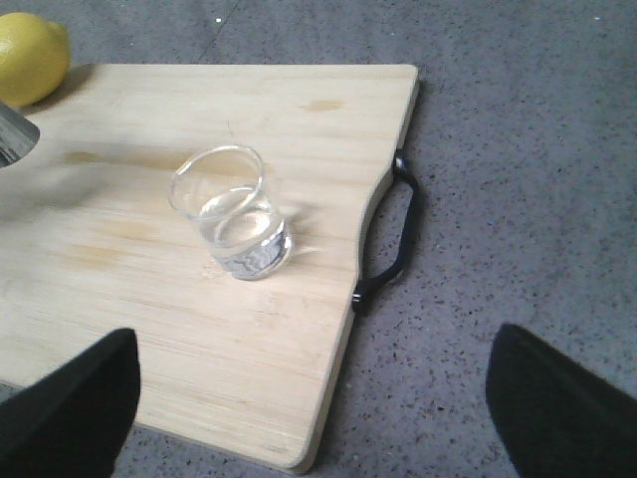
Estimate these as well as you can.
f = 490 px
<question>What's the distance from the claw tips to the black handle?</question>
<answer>14.0 cm</answer>
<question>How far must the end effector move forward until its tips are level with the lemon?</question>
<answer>32.5 cm</answer>
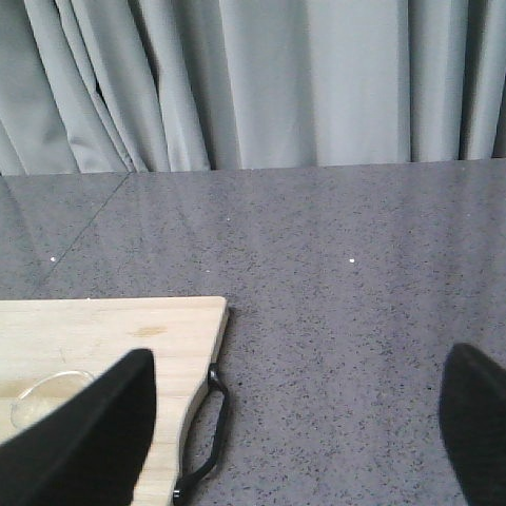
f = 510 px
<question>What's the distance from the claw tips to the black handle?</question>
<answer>25.6 cm</answer>
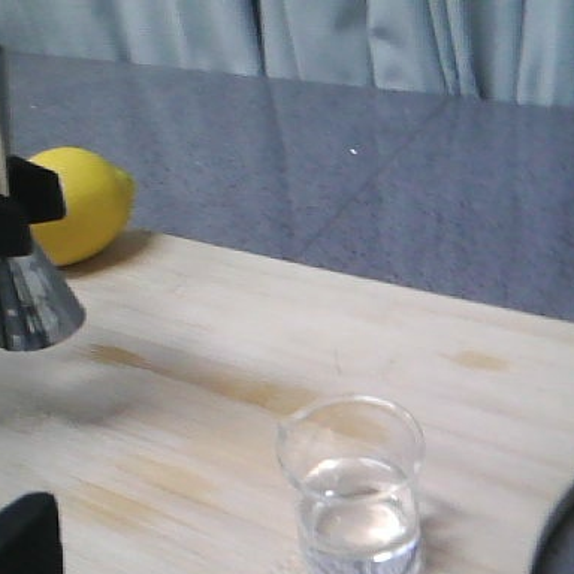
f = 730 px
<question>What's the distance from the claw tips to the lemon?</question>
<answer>36.7 cm</answer>
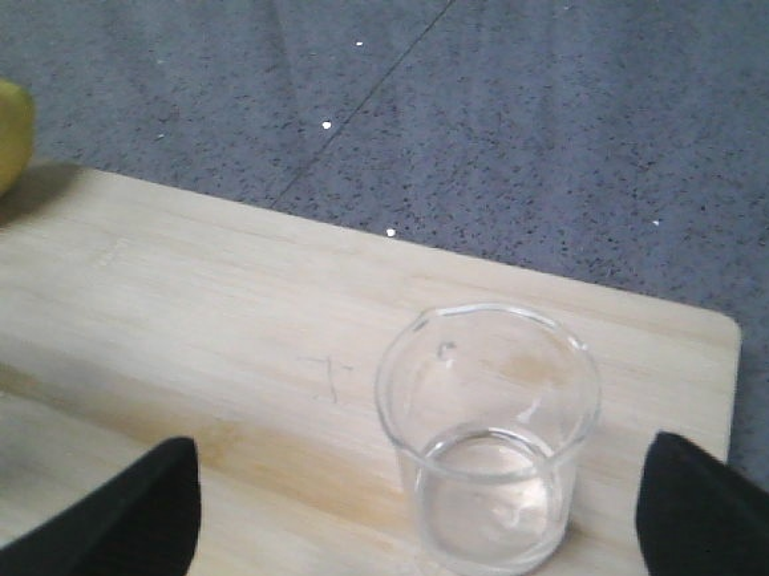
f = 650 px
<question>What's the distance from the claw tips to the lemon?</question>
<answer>26.4 cm</answer>
